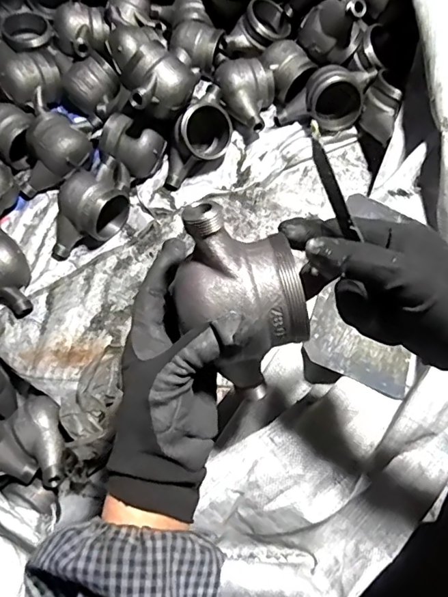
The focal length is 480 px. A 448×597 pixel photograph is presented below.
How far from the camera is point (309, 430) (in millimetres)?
466

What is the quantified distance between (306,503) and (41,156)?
60.1 centimetres

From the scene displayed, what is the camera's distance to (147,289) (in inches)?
13.22

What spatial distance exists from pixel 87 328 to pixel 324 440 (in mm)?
380

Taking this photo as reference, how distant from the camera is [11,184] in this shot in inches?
27.63

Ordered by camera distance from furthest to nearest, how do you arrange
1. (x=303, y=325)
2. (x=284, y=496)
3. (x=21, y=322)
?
1. (x=21, y=322)
2. (x=284, y=496)
3. (x=303, y=325)

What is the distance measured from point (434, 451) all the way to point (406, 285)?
0.274 metres

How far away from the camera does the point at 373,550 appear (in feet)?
1.507

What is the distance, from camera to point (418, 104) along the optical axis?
2.272 feet

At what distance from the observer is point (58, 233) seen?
2.298 ft

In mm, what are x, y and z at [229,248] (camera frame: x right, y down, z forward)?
(3, -32, 300)

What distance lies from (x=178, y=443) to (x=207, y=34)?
69.2 cm

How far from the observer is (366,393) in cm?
49.8

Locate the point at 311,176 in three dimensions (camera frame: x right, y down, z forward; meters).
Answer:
(0.140, -0.194, 0.758)

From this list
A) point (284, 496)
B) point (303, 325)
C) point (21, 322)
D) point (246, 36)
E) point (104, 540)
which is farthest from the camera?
point (246, 36)

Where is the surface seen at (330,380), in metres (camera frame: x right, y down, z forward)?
(0.116, 0.089, 0.522)

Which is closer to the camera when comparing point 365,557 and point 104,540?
point 104,540

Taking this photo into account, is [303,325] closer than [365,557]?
Yes

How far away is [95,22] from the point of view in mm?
779

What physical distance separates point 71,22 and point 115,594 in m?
0.818

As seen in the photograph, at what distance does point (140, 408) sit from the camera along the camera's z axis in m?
0.280

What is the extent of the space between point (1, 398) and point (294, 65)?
2.223 feet

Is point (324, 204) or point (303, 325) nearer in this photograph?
point (303, 325)
